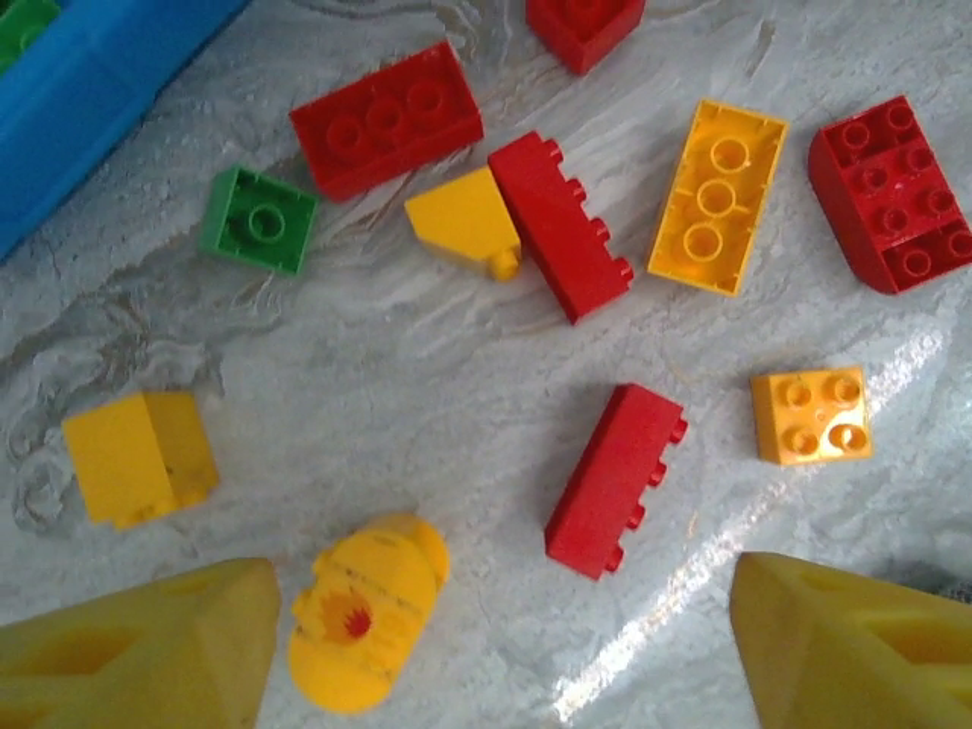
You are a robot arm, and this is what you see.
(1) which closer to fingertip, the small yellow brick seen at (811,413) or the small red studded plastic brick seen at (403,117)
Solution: The small yellow brick
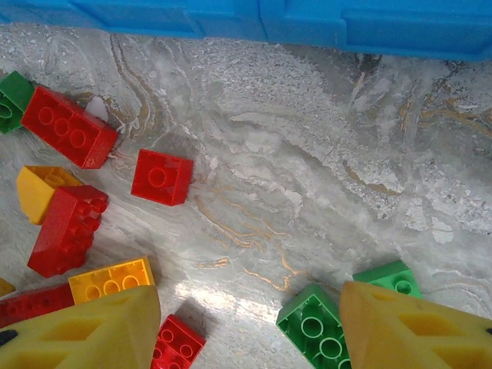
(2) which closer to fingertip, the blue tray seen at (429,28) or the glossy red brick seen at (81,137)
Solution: The blue tray
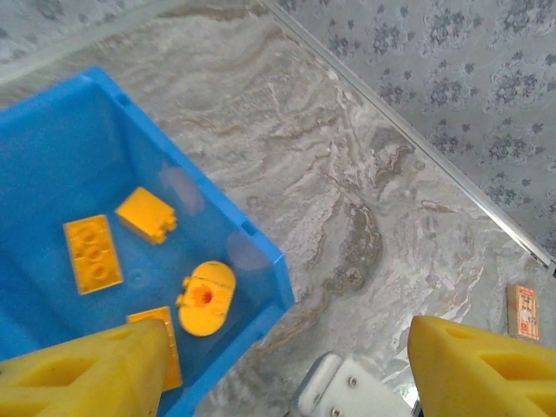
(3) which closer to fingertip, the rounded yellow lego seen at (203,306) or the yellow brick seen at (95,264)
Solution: The rounded yellow lego
